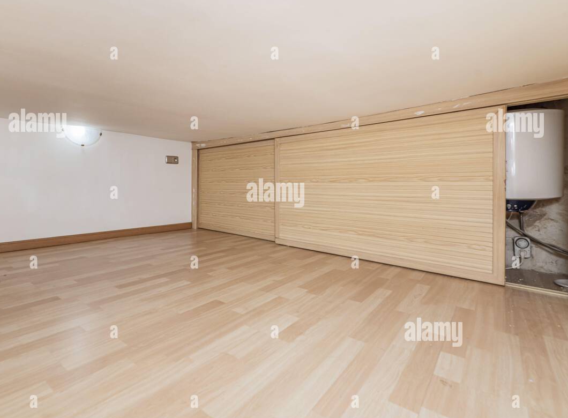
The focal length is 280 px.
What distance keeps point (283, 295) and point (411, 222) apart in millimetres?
1834

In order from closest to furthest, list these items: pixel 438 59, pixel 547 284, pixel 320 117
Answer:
1. pixel 438 59
2. pixel 547 284
3. pixel 320 117

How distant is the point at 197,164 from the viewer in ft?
20.3

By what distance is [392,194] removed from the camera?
3.43 meters

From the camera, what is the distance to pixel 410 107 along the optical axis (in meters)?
3.25

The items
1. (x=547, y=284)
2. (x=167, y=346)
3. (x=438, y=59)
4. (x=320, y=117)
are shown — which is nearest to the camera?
(x=167, y=346)

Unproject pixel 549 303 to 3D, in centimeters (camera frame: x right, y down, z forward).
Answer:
(212, 76, 229)

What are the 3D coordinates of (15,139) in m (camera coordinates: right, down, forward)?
(-3.83, -0.99, 3.91)

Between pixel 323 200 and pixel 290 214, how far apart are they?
2.25 ft

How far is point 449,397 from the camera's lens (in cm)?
121

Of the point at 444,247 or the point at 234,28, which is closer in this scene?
the point at 234,28

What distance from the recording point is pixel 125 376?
4.21ft

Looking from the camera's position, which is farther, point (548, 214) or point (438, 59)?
point (548, 214)

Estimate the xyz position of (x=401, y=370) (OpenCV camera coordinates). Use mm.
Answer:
(584, 810, 1398)

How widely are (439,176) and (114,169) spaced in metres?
5.07

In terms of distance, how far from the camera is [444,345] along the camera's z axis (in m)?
1.66

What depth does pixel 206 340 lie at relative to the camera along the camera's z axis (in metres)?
1.63

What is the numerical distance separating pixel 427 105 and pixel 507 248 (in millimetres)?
1871

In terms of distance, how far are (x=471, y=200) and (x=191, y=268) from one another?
9.92ft

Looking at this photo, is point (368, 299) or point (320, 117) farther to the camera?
point (320, 117)

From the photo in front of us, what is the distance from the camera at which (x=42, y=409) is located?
41.8 inches

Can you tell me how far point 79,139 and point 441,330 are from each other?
541 centimetres

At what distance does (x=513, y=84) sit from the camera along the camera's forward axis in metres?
2.58
